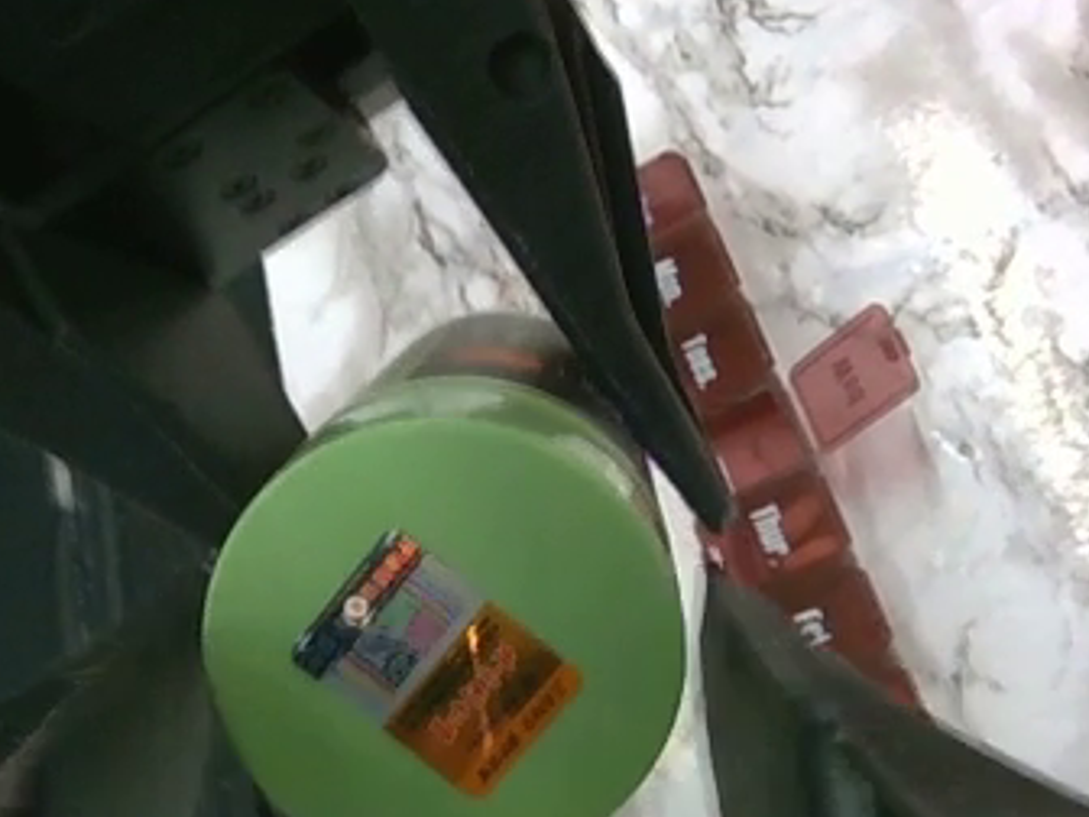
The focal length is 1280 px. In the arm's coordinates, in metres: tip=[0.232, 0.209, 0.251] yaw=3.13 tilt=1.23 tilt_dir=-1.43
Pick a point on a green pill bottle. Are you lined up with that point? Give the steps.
Green pill bottle: at (445, 630)
Going straight down, the gripper lands at: (455, 619)
Offset right in the image ≈ 0.008 m
Offset up in the image ≈ -0.006 m
Image right, in the arm's axes = (cos(yaw), sin(yaw)) = (cos(3.13), sin(3.13)) = (-1.000, 0.012)
Image up, in the arm's axes = (-sin(yaw), cos(yaw)) = (-0.012, -1.000)
Move = offset right × image right + offset up × image up = 0.008 × (-1.000, 0.012) + (-0.006) × (-0.012, -1.000) = (-0.008, 0.006) m
Target = tip + move = (0.232, 0.209) + (-0.008, 0.006) = (0.224, 0.215) m
Length of the move = √((-0.008)² + 0.006²) = 0.010 m
Lined up (within 0.02 m)? 0.010 < 0.02, so yes
